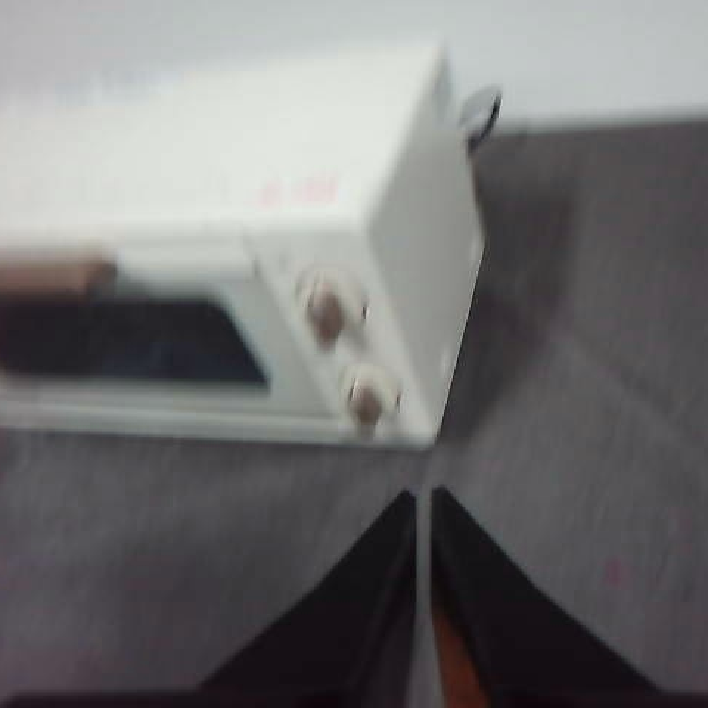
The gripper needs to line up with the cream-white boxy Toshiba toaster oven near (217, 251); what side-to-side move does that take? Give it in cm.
Best guess: 10.0 cm left.
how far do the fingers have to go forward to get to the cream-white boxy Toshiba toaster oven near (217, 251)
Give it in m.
Estimated 0.219 m.
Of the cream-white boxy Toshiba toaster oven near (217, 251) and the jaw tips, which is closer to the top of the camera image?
The cream-white boxy Toshiba toaster oven near (217, 251) is nearer the top of the camera image than the jaw tips.
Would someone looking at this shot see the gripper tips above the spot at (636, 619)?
Yes.
